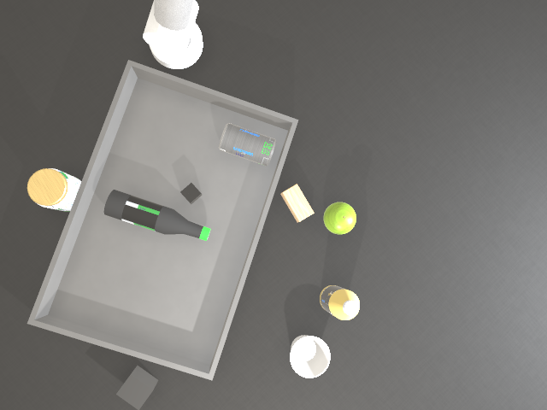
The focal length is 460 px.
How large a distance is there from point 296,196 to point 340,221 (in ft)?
0.391

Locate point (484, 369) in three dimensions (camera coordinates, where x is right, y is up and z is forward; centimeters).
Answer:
(51.1, -39.9, 110.6)

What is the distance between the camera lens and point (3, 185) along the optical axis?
1.030 metres

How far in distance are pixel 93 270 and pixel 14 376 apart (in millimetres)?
279

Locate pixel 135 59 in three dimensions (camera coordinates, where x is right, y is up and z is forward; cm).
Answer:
(-32.8, 34.7, 108.5)

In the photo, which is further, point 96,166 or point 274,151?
point 274,151

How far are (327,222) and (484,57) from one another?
609 millimetres

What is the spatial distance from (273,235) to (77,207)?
438 millimetres

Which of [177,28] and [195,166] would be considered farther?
[195,166]

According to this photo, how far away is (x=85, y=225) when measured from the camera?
1.037 m

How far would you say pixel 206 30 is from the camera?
1109 millimetres

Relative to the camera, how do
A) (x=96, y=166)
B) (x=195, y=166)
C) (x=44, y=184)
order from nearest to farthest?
(x=44, y=184)
(x=96, y=166)
(x=195, y=166)

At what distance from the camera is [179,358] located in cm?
101.0

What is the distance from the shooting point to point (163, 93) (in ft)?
3.549

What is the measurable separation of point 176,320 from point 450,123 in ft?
2.710

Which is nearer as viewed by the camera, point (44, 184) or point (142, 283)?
point (44, 184)

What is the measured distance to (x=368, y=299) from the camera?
1.092m

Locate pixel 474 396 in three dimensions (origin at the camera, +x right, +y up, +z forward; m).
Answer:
(0.485, -0.462, 1.098)

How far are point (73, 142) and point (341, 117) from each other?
63.9 cm

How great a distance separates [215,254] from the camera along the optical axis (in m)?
1.061

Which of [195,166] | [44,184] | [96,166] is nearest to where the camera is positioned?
[44,184]

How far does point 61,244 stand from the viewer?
96.0 cm

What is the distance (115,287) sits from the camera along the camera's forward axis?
103.2 cm
